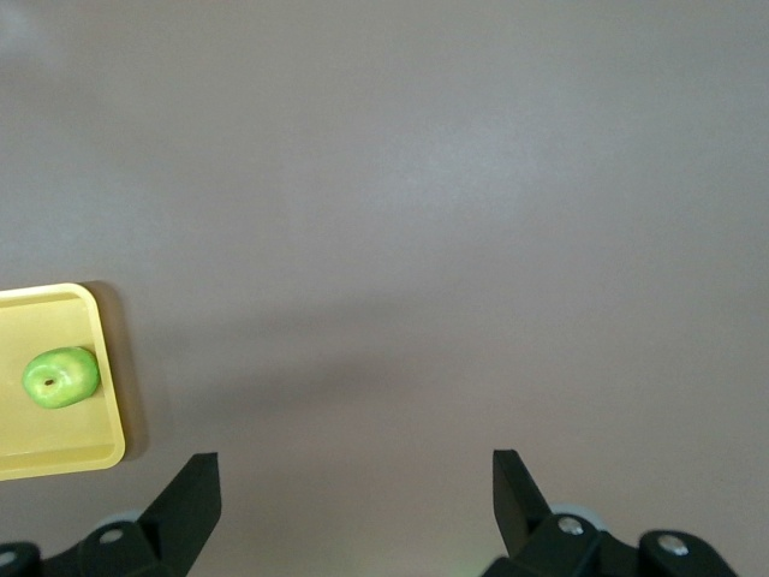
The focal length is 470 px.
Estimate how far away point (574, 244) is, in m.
0.62
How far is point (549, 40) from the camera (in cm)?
58.3
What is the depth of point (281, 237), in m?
0.62
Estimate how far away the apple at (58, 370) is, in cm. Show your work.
Real span ≈ 7.5 cm
Edges: (52, 350), (70, 404)
Span in the image = √((70 − 52)² + (404 − 350)²) = 57 px
Distance = focal length × real span ÷ span in the image = 470 × 7.5 ÷ 57 = 61.8 cm
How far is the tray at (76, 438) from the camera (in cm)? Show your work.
Real span ≈ 26.4 cm
Edges: (42, 287), (64, 473)
Span in the image = √((64 − 42)² + (473 − 287)²) = 187 px
Distance = focal length × real span ÷ span in the image = 470 × 26.4 ÷ 187 = 66.4 cm
